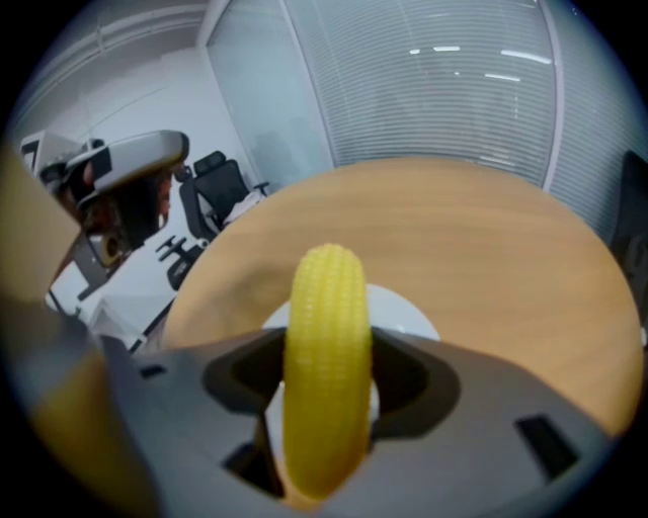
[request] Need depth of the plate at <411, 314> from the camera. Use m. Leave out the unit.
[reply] 0.102
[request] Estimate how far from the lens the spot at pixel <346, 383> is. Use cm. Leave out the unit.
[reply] 6.8
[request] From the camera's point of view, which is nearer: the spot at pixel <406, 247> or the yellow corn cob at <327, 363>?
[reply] yellow corn cob at <327, 363>
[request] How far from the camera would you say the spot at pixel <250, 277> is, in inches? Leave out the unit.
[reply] 7.9
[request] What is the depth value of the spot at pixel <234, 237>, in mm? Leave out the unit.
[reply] 330
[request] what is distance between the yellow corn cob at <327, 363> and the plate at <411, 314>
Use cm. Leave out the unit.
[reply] 7.2
